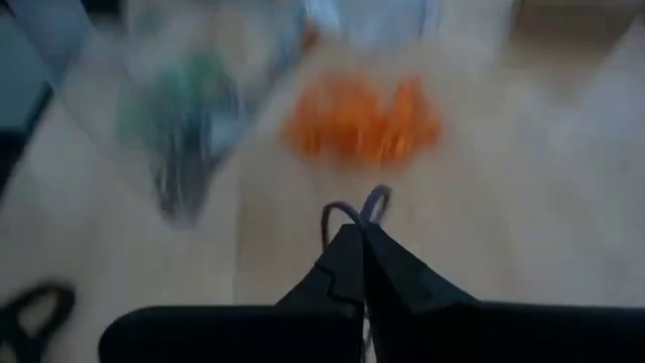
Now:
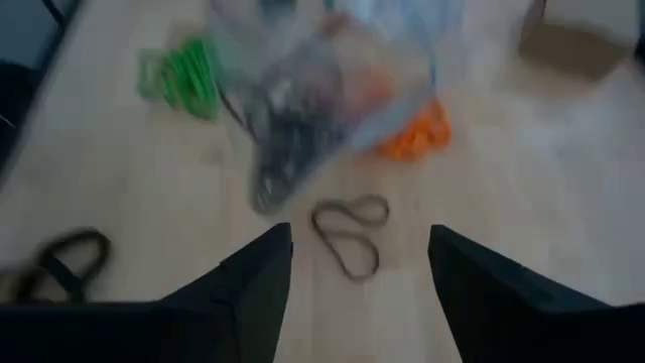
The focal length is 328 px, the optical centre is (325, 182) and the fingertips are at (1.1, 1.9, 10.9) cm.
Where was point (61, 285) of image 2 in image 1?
[13, 351]
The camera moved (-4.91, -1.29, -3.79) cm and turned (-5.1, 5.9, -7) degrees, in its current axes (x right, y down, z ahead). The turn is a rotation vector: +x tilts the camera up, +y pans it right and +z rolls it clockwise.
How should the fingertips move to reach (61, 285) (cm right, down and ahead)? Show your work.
In image 1: (13, 351)
Lens distortion: small
Without the rotation = (13, 351) rotated by (5.1, -5.9, 7) degrees = (-63, 289)
Parallax in x = -63 - 61 = -124 px
Pixels from centre = -63 - 325 = -388 px
Depth = (focal length × move right - pixels from centre × move ahead) / parallax = (328 × (-4.91) - (-388) × (-3.79)) / (-124) = (-1610.48 - 1470.52) / (-124) = -3081 / (-124) = 24.8 cm
Right of the camera ≈ -20.2 cm
Down from the camera ≈ 7.9 cm
Offset = (right, down, depth) - fingertips = (-20.2, 7.9, 24.8) - (1.1, 1.9, 10.9) = (-21.3, 6.0, 13.9) cm
Between the fingers? no
